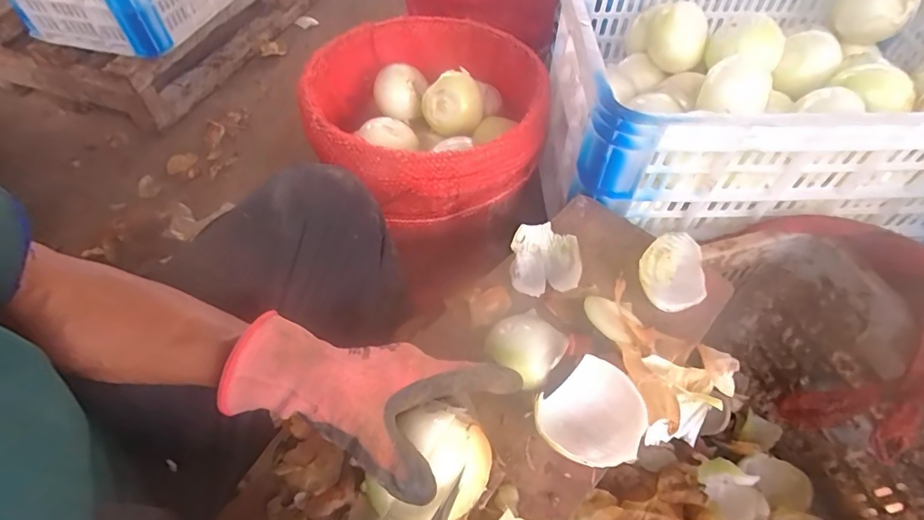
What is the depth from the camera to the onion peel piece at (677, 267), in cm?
46.7
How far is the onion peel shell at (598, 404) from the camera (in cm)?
37.6
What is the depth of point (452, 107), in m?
0.597
